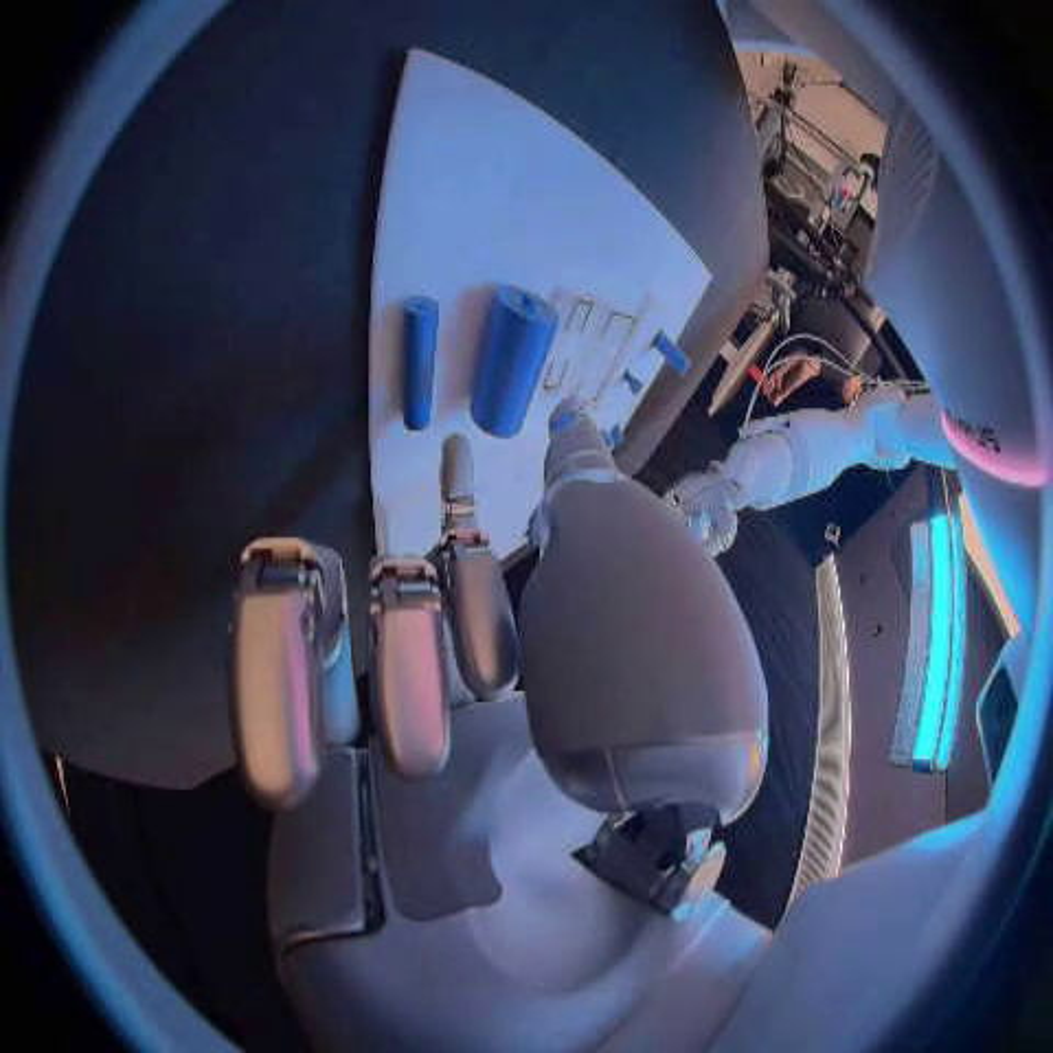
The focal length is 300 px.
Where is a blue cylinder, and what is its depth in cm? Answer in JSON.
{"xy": [521, 327], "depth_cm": 12.2}
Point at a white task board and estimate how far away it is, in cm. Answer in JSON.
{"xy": [547, 231], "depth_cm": 12.1}
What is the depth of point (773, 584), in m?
1.55
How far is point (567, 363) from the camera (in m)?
0.19
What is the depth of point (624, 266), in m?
0.17
